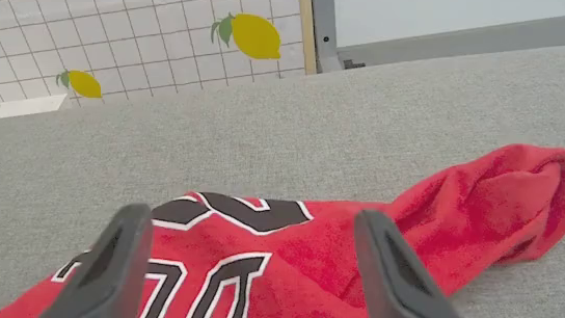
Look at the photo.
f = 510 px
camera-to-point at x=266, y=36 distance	907 mm
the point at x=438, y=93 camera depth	382 mm
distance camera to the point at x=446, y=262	223 mm
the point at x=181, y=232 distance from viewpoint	239 mm
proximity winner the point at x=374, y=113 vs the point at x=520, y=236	the point at x=520, y=236
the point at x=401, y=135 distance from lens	338 mm
